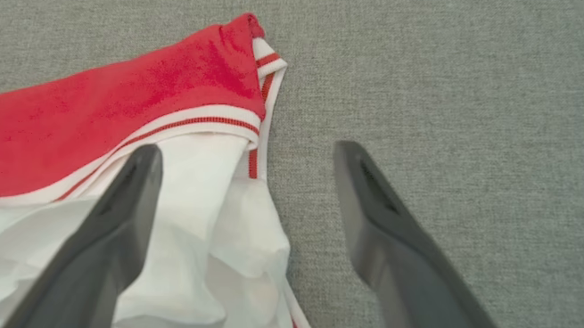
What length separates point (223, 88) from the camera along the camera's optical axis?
7.11 inches

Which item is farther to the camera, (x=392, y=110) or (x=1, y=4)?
(x=1, y=4)

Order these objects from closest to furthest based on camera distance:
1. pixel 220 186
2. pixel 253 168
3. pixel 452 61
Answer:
1. pixel 220 186
2. pixel 253 168
3. pixel 452 61

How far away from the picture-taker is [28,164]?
0.190m

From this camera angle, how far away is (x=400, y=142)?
19.3 cm

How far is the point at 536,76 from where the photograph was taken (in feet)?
0.658

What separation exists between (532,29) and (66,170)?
0.219 meters

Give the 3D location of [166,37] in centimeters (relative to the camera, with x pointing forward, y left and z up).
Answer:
(21.0, 6.3, 6.3)

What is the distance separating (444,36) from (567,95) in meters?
0.055

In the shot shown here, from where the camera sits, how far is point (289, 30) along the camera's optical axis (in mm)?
209

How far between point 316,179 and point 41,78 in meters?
0.147

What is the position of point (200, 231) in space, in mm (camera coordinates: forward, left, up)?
(139, 29, -21)

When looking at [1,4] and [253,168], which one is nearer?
[253,168]

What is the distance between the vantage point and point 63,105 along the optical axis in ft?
0.648

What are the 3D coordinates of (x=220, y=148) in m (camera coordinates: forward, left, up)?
(0.160, 0.026, 0.006)

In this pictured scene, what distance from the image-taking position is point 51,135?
0.194m

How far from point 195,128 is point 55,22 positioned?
0.123m

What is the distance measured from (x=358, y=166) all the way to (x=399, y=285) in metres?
0.029

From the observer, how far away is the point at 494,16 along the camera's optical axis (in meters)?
0.209

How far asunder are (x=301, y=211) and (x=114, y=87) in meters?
0.101

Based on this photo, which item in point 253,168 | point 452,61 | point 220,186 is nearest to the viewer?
point 220,186

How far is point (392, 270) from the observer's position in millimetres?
83

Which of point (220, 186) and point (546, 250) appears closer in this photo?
point (220, 186)
